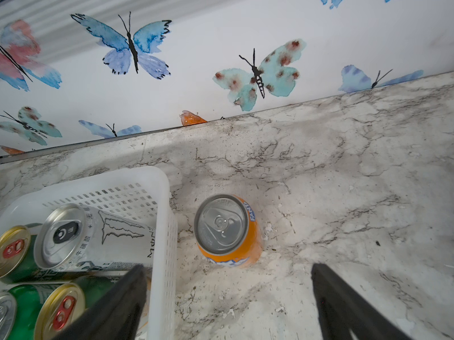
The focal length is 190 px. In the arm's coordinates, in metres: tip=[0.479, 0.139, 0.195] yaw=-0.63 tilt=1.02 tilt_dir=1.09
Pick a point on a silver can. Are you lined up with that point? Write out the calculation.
Silver can: pixel (85, 238)
Going straight down, the gripper lands at: (258, 286)
Error right in the image ≈ -0.136 m
Error up in the image ≈ 0.031 m
Image right, in the arm's axes = (cos(yaw), sin(yaw)) = (cos(-0.63), sin(-0.63)) = (0.808, -0.589)
Image up, in the arm's axes = (-sin(yaw), cos(yaw)) = (0.589, 0.808)
Move = error right × image right + error up × image up = -0.136 × (0.808, -0.589) + 0.031 × (0.589, 0.808) = (-0.092, 0.105) m
Target = tip + move = (0.479, 0.139) + (-0.092, 0.105) = (0.387, 0.244) m
Distance to move = √((-0.092)² + 0.105²) = 0.140 m
Lined up (within 0.02 m)? 0.140 ≥ 0.02, so no
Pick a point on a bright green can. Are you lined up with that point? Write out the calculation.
Bright green can: pixel (6, 316)
Going straight down, the gripper lands at: (258, 286)
Error right in the image ≈ -0.237 m
Error up in the image ≈ -0.028 m
Image right, in the arm's axes = (cos(yaw), sin(yaw)) = (cos(-0.63), sin(-0.63)) = (0.808, -0.589)
Image up, in the arm's axes = (-sin(yaw), cos(yaw)) = (0.589, 0.808)
Move = error right × image right + error up × image up = -0.237 × (0.808, -0.589) + (-0.028) × (0.589, 0.808) = (-0.208, 0.117) m
Target = tip + move = (0.479, 0.139) + (-0.208, 0.117) = (0.271, 0.256) m
Distance to move = √((-0.208)² + 0.117²) = 0.239 m
Lined up (within 0.02 m)? 0.239 ≥ 0.02, so no
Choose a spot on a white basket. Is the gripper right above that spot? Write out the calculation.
White basket: pixel (131, 193)
Going straight down, the gripper lands at: (258, 286)
Error right in the image ≈ -0.161 m
Error up in the image ≈ 0.104 m
Image right, in the arm's axes = (cos(yaw), sin(yaw)) = (cos(-0.63), sin(-0.63)) = (0.808, -0.589)
Image up, in the arm's axes = (-sin(yaw), cos(yaw)) = (0.589, 0.808)
Move = error right × image right + error up × image up = -0.161 × (0.808, -0.589) + 0.104 × (0.589, 0.808) = (-0.069, 0.179) m
Target = tip + move = (0.479, 0.139) + (-0.069, 0.179) = (0.410, 0.318) m
Distance to move = √((-0.069)² + 0.179²) = 0.192 m
Lined up (within 0.02 m)? 0.192 ≥ 0.02, so no
